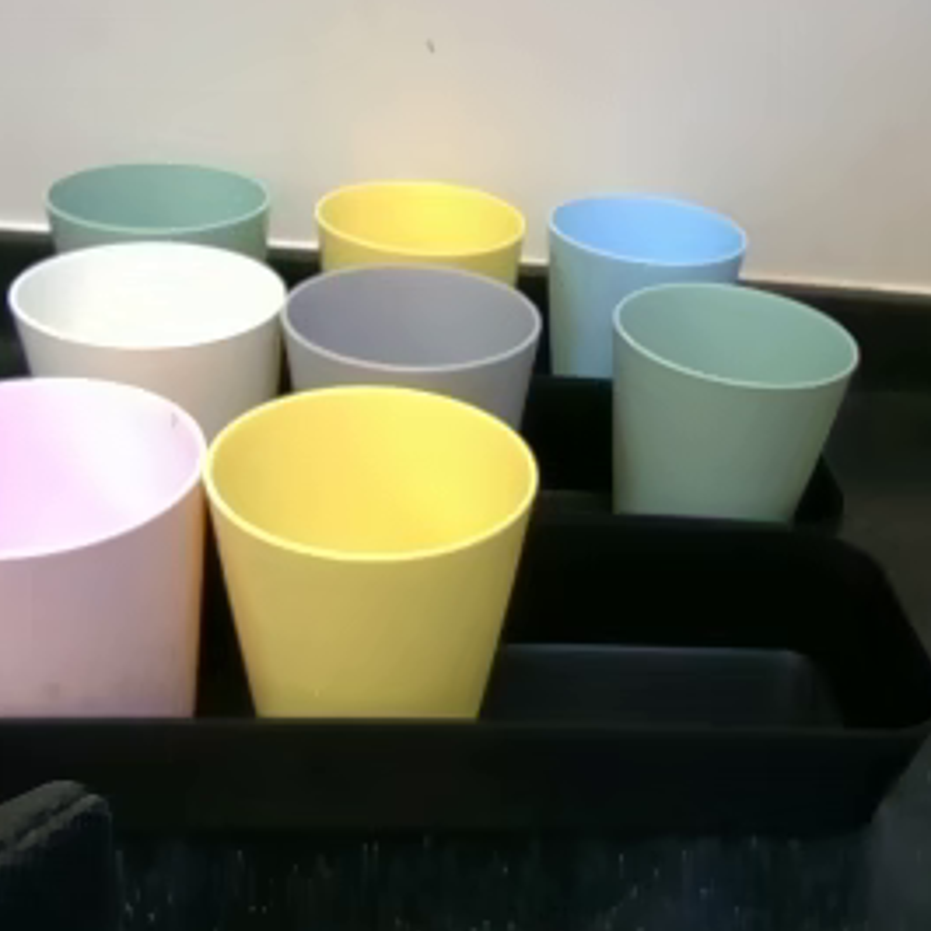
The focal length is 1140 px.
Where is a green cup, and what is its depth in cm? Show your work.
Location: (715, 411)
Opposite edges: (617, 402), (838, 402)
Apparent size = 838 - 617 = 221 px
Physical size ≈ 6.4 cm
Distance = focal length * physical size / apparent size = 1140 * 6.4 / 221 = 33.0 cm
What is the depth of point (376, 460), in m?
0.288
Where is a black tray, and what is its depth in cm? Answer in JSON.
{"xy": [715, 698], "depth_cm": 33.1}
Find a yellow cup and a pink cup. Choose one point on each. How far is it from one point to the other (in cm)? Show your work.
Yellow cup: pixel (376, 481), depth ≈ 29.1 cm
Pink cup: pixel (8, 491), depth ≈ 26.7 cm
Difference in the image plane ≈ 8.3 cm
Depth difference = 29.1 - 26.7 = 2.4 cm
Straight-line distance = sqrt(difference in the image plane^2 + depth difference^2) = sqrt(8.3^2 + 2.4^2) = 8.6 cm
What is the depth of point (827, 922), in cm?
27.1
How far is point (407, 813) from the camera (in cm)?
27.1
